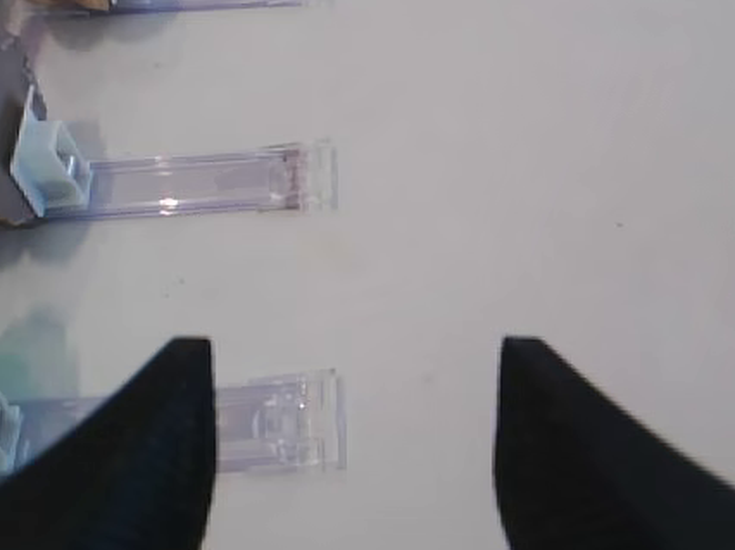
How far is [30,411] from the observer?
1.038ft

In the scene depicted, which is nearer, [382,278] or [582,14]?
[382,278]

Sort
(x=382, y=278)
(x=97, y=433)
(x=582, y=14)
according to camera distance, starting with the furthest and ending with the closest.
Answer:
(x=582, y=14) → (x=382, y=278) → (x=97, y=433)

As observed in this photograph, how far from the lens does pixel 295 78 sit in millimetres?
412

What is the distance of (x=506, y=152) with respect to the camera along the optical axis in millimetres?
385

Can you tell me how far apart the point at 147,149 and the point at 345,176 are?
0.094m

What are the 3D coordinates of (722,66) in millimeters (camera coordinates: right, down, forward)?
(176, -104, 418)

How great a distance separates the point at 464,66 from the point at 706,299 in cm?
16.1

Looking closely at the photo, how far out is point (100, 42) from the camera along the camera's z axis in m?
0.424

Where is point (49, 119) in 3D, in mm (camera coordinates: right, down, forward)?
(-134, -65, 351)

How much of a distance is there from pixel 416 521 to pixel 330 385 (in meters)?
0.059

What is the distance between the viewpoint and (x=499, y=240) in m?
0.359

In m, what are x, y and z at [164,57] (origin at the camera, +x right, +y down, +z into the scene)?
(-0.102, -0.110, 0.419)

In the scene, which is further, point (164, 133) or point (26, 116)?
point (164, 133)

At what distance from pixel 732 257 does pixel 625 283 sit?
1.90 inches

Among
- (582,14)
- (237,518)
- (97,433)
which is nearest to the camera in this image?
(97,433)

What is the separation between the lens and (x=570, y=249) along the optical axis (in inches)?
14.05

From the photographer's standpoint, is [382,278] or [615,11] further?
[615,11]

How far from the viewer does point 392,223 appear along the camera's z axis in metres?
0.363

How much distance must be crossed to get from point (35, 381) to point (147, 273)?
0.060 metres

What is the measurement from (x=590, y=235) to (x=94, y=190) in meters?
0.218

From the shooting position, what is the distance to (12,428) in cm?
30.2

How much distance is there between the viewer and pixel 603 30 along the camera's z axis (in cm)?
43.2
